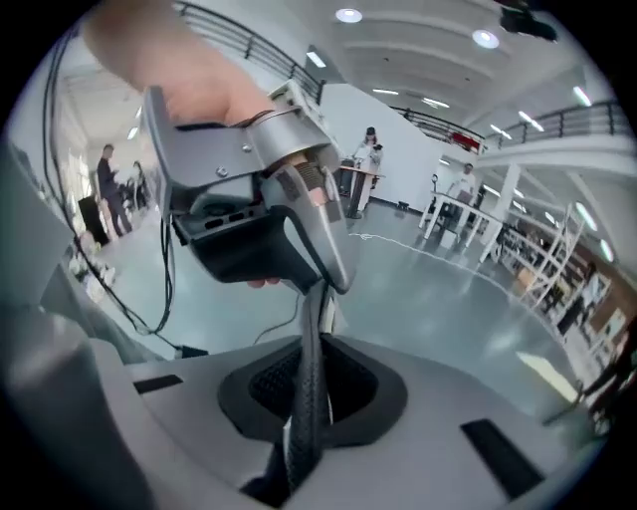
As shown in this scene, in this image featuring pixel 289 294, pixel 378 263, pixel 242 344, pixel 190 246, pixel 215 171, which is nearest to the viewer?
pixel 215 171

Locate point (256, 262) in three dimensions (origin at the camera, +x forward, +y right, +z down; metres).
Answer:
(0.127, -0.054, 0.003)

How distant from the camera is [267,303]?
2.492 ft

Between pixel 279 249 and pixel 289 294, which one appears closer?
pixel 279 249

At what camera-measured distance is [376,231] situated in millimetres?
2013

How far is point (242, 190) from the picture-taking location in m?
0.086

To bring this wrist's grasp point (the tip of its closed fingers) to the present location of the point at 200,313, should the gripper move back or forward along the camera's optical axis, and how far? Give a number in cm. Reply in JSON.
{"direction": "forward", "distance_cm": 51.9}

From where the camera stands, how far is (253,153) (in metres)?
0.085

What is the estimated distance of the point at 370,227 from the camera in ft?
6.915

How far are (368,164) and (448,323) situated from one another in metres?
2.475

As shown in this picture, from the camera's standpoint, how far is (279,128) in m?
0.082

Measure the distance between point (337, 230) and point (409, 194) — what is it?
5.004m

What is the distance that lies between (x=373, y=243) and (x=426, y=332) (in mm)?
1113

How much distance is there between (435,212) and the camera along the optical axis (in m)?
1.892

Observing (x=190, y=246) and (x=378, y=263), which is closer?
(x=190, y=246)

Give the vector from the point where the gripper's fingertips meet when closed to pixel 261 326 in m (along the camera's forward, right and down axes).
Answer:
(0.538, -0.256, 0.259)

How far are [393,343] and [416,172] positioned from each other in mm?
4786

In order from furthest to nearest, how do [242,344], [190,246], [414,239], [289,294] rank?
[414,239]
[289,294]
[242,344]
[190,246]

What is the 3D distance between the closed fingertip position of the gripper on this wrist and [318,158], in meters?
0.137

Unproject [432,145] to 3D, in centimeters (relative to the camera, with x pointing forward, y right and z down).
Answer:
(308.9, 328.4, -325.1)

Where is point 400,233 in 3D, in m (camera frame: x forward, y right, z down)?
(2.111, 1.258, -0.390)

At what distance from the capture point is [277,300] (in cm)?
78.7

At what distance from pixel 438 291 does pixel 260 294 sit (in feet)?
4.478

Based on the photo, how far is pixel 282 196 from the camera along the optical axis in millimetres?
107

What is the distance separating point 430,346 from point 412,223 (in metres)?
2.795

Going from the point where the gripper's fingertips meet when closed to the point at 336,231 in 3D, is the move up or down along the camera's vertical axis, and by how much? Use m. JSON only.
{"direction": "up", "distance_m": 0.075}

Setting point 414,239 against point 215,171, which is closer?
point 215,171
